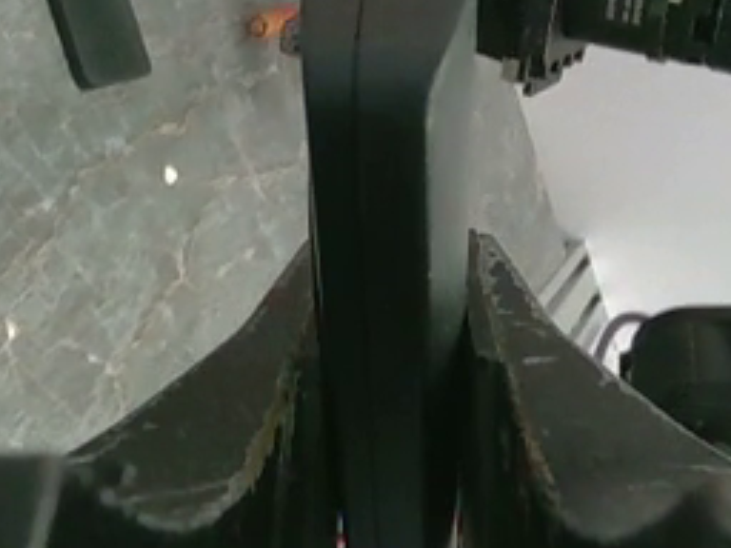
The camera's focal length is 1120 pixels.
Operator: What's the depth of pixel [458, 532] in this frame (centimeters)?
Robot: 11.9 centimeters
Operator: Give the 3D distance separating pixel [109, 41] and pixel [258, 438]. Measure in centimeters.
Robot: 30.2 centimeters
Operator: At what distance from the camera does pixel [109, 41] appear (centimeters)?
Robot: 36.6 centimeters
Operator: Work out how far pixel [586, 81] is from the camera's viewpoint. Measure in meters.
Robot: 0.825 meters
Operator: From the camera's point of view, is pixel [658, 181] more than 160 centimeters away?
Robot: no
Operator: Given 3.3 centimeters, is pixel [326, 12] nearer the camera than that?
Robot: no
